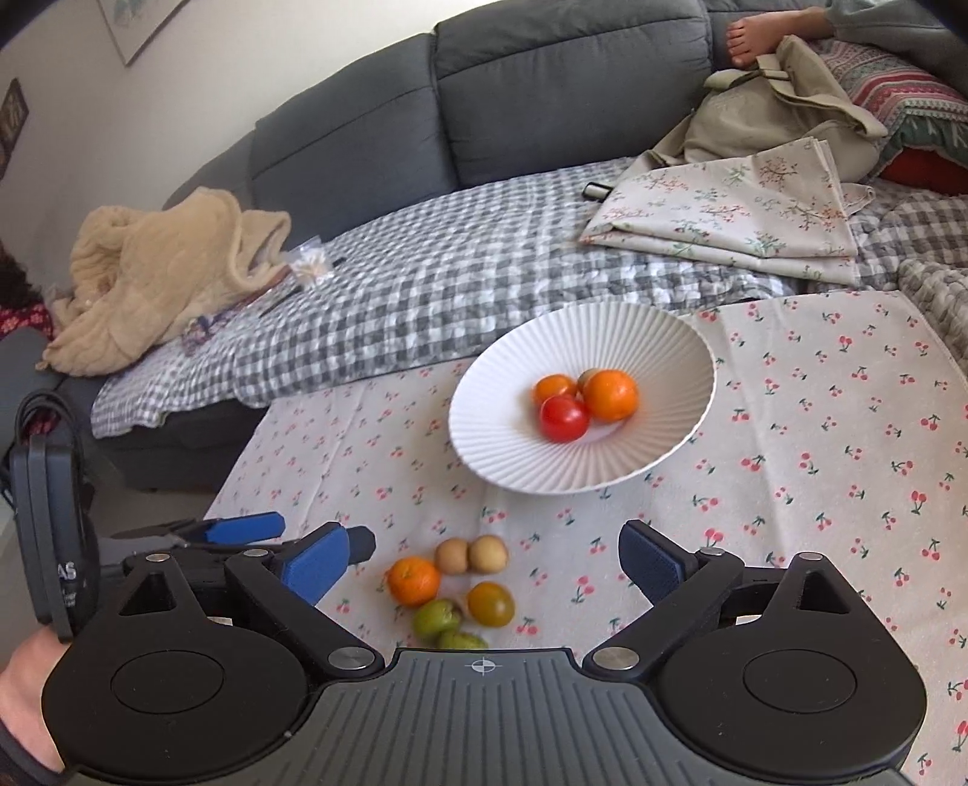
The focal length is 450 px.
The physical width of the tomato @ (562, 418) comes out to 1.6 inches.
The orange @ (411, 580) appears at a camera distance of 11.6 inches.
